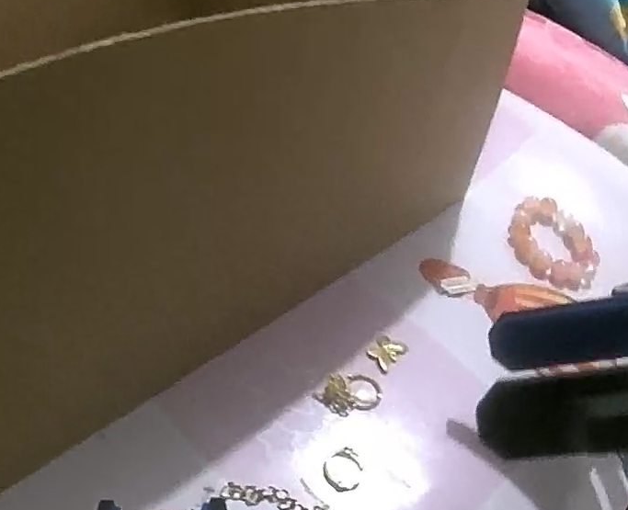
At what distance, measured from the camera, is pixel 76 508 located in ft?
0.424

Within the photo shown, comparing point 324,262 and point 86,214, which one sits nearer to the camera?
point 86,214

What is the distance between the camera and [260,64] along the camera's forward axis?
0.377ft

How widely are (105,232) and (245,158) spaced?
0.038 metres

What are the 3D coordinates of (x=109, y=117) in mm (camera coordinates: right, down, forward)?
(-34, -25, 93)

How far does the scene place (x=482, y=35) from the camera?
0.193 m

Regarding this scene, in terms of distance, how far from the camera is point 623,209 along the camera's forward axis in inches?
11.71

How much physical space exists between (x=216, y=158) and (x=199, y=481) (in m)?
0.087

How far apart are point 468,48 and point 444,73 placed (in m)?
0.017

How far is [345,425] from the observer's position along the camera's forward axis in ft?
0.550

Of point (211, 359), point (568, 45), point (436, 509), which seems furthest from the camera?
point (568, 45)

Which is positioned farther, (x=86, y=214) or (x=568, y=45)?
(x=568, y=45)

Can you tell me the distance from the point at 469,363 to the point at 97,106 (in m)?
0.156

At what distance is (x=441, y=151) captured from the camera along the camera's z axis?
22.3 centimetres

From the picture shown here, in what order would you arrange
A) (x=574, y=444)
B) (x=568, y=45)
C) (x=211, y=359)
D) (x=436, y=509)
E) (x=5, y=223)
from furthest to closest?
(x=568, y=45)
(x=211, y=359)
(x=436, y=509)
(x=574, y=444)
(x=5, y=223)

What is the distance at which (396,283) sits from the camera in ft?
0.732

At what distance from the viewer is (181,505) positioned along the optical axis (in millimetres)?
137

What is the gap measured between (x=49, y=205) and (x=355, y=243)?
0.130m

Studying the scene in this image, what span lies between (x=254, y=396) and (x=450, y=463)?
6.6cm

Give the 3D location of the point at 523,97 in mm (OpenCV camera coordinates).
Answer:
(157, -119, 386)

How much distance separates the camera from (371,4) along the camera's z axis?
131mm

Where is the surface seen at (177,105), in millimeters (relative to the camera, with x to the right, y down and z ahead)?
(-24, -29, 104)

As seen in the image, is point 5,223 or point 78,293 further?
point 78,293
